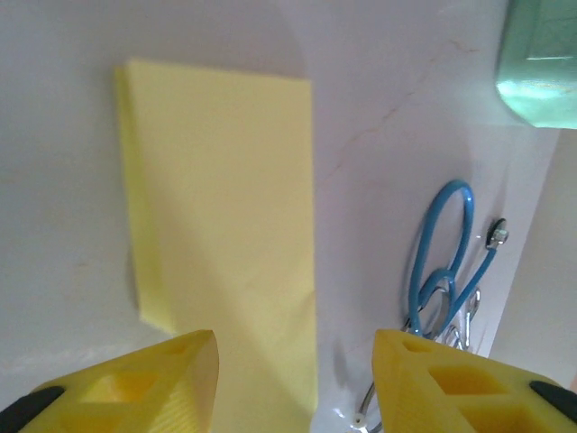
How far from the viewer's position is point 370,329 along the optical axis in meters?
0.291

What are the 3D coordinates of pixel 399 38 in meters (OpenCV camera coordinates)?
(0.071, -0.114, 0.226)

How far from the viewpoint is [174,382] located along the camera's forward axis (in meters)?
0.065

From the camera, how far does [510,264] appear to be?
0.576 meters

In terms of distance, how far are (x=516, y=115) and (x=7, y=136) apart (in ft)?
1.591

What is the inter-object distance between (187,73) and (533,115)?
1.349ft

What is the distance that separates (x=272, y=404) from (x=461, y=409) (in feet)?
0.624

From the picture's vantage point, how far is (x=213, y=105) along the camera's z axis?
0.484ft

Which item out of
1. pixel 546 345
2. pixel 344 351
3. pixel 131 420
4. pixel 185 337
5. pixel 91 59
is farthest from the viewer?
pixel 546 345

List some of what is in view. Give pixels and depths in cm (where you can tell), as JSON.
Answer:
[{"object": "folded yellow paper sheet", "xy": [226, 207], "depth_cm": 16.4}, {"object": "looped cable", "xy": [438, 258]}]

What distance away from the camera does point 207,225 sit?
0.160 m

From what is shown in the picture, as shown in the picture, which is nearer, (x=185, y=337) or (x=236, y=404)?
(x=185, y=337)

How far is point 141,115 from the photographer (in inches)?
5.07

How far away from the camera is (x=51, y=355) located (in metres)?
0.127

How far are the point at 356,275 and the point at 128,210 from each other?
0.170 meters

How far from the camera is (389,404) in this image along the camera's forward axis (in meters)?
0.080

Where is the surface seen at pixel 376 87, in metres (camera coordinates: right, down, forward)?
(0.055, -0.080, 0.221)

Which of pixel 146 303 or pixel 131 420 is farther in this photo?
pixel 146 303
